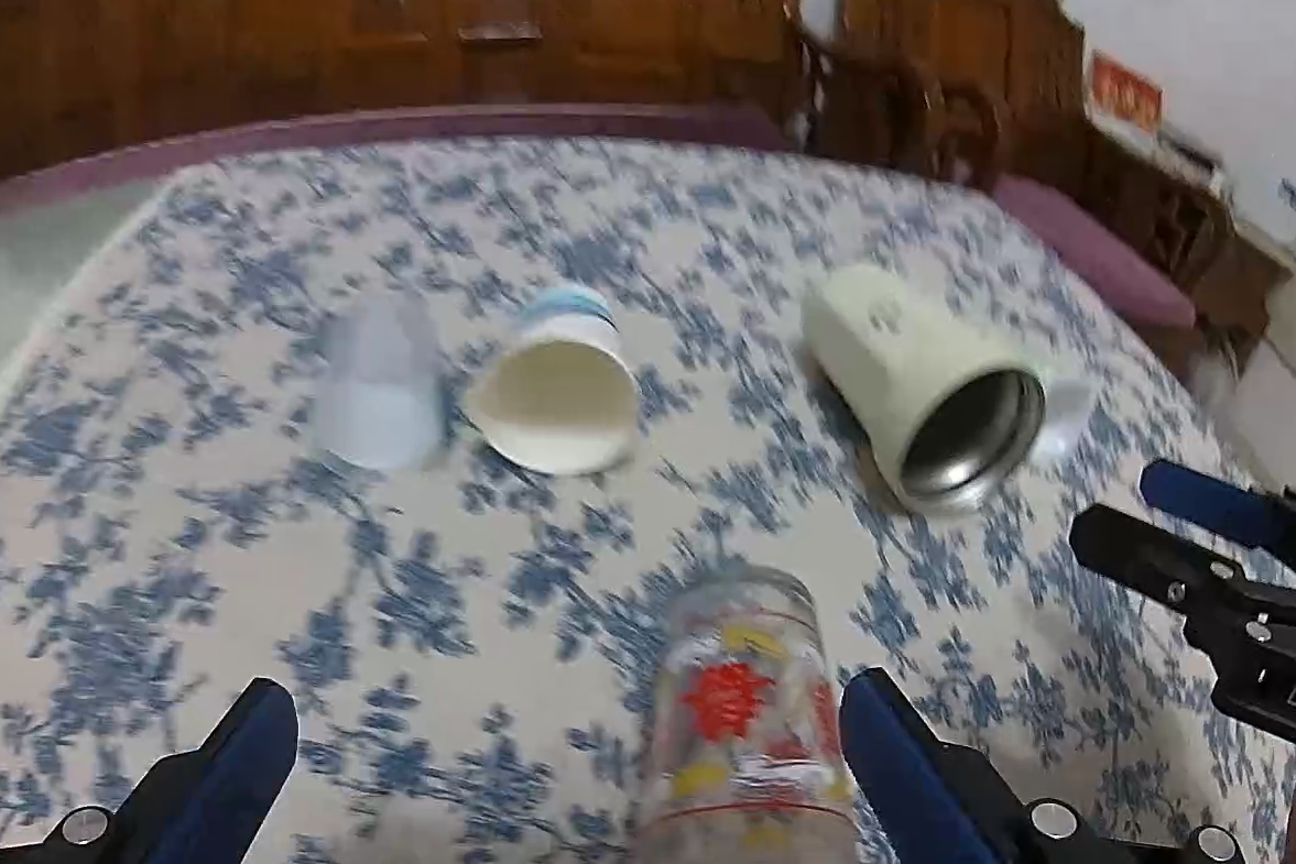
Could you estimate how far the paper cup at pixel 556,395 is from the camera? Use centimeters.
29.7 cm.
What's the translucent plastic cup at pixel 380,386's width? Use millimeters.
57 mm.
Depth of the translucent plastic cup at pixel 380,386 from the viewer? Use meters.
0.285 m.
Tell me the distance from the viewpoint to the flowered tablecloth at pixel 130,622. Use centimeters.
24.0 cm.
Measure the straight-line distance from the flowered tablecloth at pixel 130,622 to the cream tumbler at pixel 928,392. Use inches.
14.0 in.
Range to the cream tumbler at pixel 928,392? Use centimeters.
26.1 cm.
